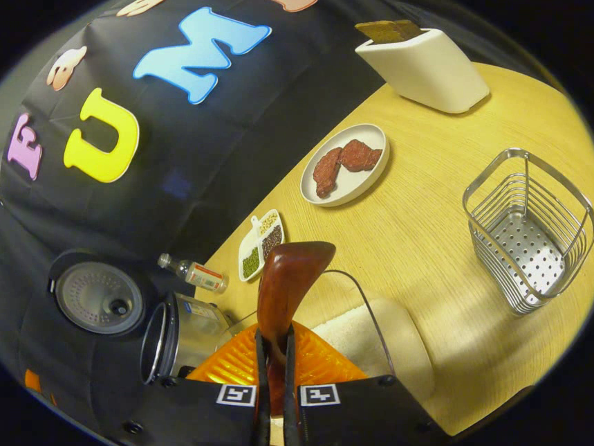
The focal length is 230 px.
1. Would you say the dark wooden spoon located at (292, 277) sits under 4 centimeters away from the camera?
nope
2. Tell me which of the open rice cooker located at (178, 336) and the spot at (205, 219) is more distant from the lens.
the spot at (205, 219)
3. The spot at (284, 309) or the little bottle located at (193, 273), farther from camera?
the little bottle located at (193, 273)
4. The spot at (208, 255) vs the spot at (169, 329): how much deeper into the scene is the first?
56.5 centimeters
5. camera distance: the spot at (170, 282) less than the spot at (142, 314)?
nope
